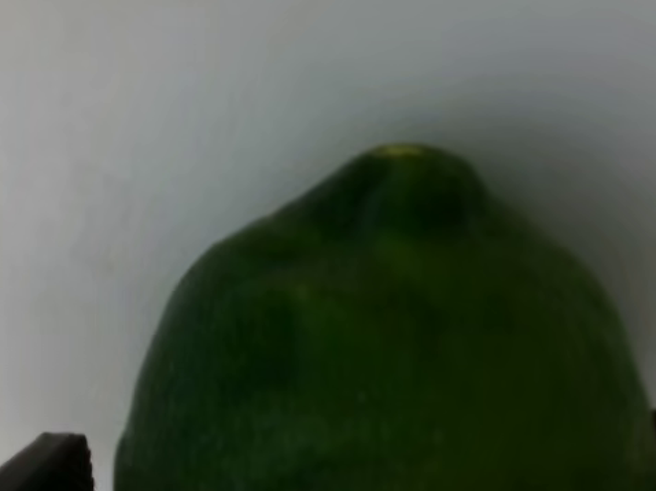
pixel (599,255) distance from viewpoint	12.3 centimeters
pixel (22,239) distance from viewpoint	13.4 centimeters
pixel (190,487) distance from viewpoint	9.2 centimeters
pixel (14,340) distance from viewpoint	13.8 centimeters
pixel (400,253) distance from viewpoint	9.7 centimeters
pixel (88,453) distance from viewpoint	10.8 centimeters
